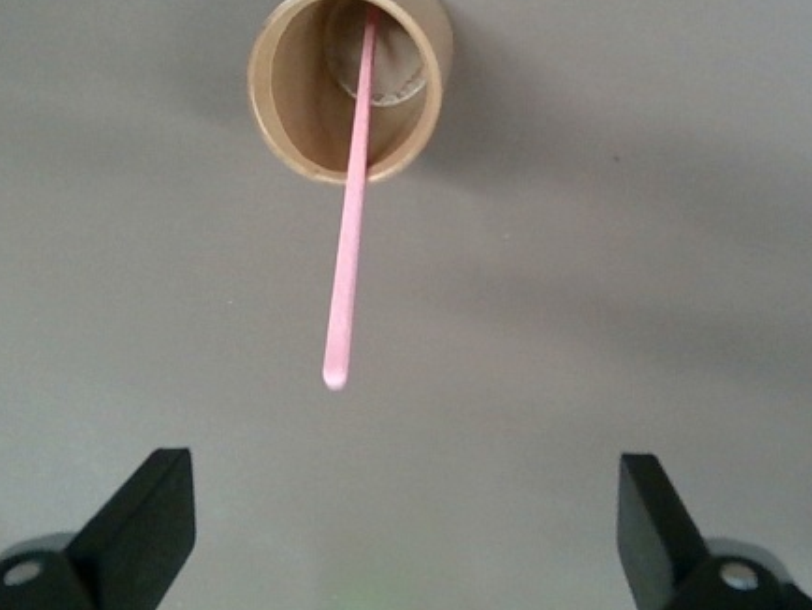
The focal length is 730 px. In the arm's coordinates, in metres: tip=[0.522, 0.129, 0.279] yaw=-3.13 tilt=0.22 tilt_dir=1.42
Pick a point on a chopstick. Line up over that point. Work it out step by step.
Chopstick: pixel (354, 247)
Where the gripper would land: (454, 150)
Error right in the picture ≈ -0.033 m
Error up in the picture ≈ 0.003 m
Picture right, in the arm's axes = (cos(yaw), sin(yaw)) = (cos(-3.13), sin(-3.13)) = (-1.000, -0.012)
Picture up, in the arm's axes = (-sin(yaw), cos(yaw)) = (0.012, -1.000)
Move = error right × picture right + error up × picture up = -0.033 × (-1.000, -0.012) + 0.003 × (0.012, -1.000) = (0.033, -0.003) m
Target = tip + move = (0.522, 0.129) + (0.033, -0.003) = (0.555, 0.126) m
Length of the move = √(0.033² + (-0.003)²) = 0.033 m
Lined up before the move (within 0.02 m)? 0.033 ≥ 0.02, so no
